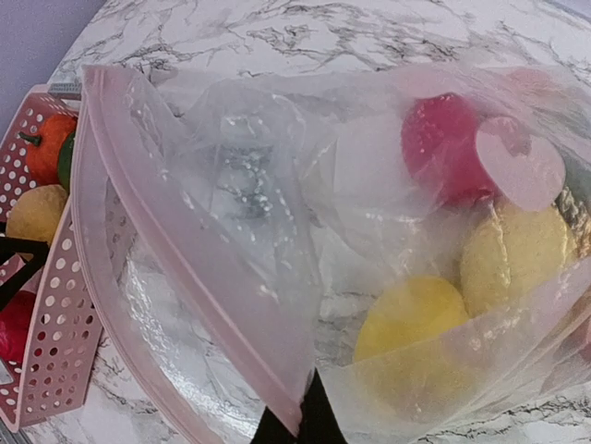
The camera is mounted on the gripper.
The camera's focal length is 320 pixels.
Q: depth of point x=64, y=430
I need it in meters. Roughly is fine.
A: About 0.23 meters.
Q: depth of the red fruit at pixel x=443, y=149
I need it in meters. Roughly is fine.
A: About 0.18 meters.
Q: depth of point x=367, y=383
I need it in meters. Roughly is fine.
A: About 0.16 meters.
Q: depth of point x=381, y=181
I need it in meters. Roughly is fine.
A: About 0.20 meters.
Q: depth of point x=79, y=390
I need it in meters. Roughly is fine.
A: About 0.23 meters.
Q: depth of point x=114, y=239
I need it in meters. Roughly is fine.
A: About 0.24 meters.
